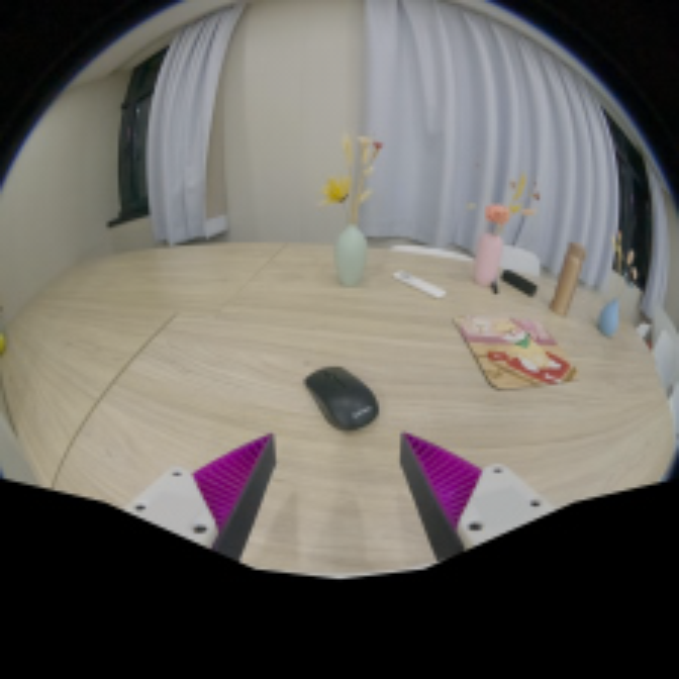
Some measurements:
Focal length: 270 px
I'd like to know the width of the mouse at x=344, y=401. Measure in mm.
About 52 millimeters
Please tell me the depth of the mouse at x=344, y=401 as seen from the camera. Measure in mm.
About 289 millimeters
